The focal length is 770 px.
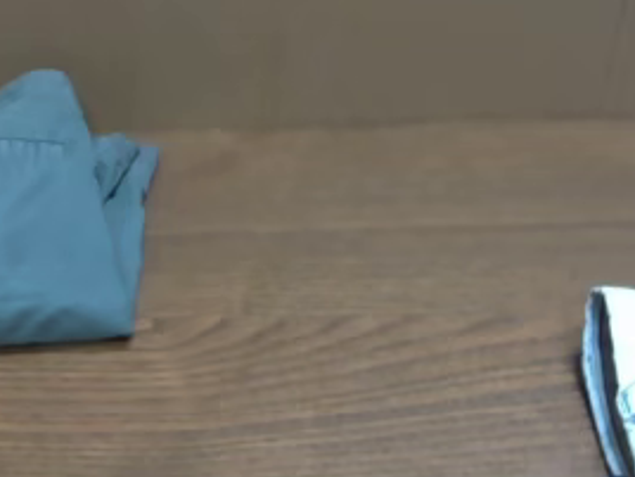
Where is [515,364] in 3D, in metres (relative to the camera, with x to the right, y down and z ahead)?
(0.090, 0.058, 0.371)

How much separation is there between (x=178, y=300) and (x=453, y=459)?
0.556 feet

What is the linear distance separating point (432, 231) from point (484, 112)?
0.173 metres

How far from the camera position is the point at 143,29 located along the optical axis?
559 mm

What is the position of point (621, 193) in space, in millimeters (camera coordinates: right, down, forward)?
(190, -29, 513)

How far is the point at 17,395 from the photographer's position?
1.144 ft

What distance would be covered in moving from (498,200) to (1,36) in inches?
14.91

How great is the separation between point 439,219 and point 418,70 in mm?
153

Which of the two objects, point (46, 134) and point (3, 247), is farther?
point (46, 134)

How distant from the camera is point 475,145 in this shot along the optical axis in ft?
1.888

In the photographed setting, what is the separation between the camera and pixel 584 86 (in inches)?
23.67

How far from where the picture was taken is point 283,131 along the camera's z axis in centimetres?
60.3

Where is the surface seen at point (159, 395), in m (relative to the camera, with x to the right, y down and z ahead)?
(-0.073, 0.072, 0.350)

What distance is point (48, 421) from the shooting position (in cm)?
33.5

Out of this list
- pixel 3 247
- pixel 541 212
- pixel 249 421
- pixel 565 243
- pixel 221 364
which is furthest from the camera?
pixel 541 212

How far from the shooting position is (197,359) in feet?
1.219

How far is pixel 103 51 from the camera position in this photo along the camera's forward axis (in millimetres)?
567

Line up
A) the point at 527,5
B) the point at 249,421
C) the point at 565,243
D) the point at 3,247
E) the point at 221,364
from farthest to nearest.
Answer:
1. the point at 527,5
2. the point at 565,243
3. the point at 3,247
4. the point at 221,364
5. the point at 249,421

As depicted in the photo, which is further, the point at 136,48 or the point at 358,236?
the point at 136,48

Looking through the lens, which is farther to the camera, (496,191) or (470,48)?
(470,48)

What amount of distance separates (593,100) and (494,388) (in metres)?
0.330

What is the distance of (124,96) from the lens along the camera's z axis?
23.14 inches

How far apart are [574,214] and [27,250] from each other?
32.4cm
